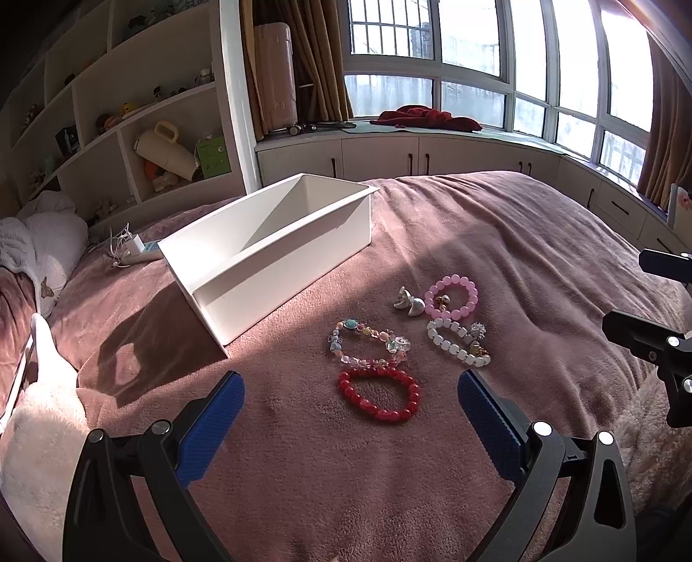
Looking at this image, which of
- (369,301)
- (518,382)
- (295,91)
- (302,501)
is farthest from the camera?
(295,91)

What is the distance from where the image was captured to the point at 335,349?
0.282 meters

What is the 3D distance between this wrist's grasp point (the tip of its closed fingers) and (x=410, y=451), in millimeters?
111

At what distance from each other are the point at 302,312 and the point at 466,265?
0.235m

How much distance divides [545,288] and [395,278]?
223 mm

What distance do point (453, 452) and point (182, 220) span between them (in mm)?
746

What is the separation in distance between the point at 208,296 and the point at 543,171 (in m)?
1.792

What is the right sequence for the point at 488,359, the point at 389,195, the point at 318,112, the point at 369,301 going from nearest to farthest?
the point at 488,359, the point at 369,301, the point at 389,195, the point at 318,112

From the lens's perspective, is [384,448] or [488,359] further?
[488,359]

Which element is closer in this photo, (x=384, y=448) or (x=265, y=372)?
(x=384, y=448)

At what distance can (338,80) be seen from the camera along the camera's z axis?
109.6 cm

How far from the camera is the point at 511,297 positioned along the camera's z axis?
30.5cm

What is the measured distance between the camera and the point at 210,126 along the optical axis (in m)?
0.632

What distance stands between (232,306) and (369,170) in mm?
1013

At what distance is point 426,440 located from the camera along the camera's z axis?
0.617 feet

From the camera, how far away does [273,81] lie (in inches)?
34.05

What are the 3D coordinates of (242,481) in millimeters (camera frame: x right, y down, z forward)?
(-86, 148, 165)

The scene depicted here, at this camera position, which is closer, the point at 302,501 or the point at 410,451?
the point at 302,501

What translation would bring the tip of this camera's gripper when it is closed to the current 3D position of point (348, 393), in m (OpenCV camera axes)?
(0.000, 0.052, 0.102)

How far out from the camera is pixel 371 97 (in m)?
1.356

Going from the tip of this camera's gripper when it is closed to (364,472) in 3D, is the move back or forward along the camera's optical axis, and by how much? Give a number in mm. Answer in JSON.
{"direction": "forward", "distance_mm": 39}

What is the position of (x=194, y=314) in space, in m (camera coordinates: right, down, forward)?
(-0.221, 0.023, 0.335)

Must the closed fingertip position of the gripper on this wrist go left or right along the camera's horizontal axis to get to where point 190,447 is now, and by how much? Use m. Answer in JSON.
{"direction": "left", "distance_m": 0.049}

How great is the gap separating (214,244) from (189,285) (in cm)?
18.2

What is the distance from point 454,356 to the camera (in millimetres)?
257

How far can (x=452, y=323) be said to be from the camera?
0.285 meters

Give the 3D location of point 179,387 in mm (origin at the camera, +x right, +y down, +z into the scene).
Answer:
(-188, 99, 240)
